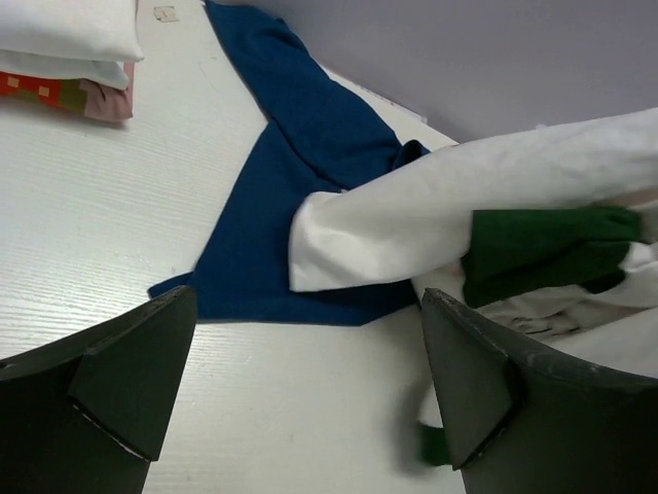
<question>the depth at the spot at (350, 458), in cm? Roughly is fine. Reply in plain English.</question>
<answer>Its depth is about 40 cm.</answer>
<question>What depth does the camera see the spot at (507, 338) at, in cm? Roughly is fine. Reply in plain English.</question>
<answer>9 cm or so.</answer>
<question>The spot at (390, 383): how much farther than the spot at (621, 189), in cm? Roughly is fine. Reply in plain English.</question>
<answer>Around 15 cm deeper.</answer>
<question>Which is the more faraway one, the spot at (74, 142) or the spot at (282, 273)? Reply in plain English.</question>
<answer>The spot at (282, 273) sits farther back.</answer>
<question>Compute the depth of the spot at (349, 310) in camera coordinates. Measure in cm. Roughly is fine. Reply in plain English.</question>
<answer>Approximately 46 cm.</answer>
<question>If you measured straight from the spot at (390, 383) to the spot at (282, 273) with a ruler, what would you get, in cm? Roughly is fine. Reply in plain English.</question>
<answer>Around 18 cm, point to point.</answer>
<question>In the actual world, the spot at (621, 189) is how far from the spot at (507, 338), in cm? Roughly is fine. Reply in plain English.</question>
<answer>Around 30 cm, point to point.</answer>
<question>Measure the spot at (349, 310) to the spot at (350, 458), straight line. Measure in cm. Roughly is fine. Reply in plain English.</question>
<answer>~15 cm</answer>
